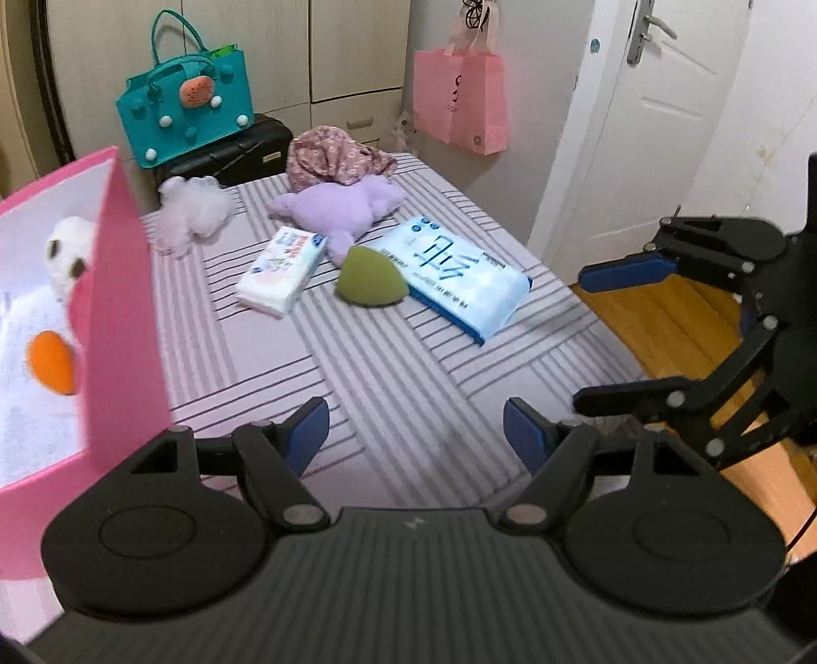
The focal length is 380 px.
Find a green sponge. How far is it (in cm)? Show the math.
Location: (370, 281)
Endpoints: (340, 270), (408, 291)
Size in pixels = sqrt((408 - 340)^2 + (291 - 270)^2) = 71 px
Real size: about 5.0 cm
Depth = focal length * real size / size in pixels = 380 * 5.0 / 71 = 26.8 cm
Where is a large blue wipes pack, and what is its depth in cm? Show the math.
Location: (452, 274)
Endpoints: (391, 229), (511, 316)
Size in pixels = sqrt((511 - 391)^2 + (316 - 229)^2) = 148 px
Real size: about 11.8 cm
Depth = focal length * real size / size in pixels = 380 * 11.8 / 148 = 30.3 cm
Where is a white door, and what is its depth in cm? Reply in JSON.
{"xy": [664, 102], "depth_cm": 78.5}
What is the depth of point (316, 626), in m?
0.032
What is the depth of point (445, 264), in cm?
29.1
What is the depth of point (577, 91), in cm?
65.6
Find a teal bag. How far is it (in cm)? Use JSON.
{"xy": [187, 115], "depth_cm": 62.2}
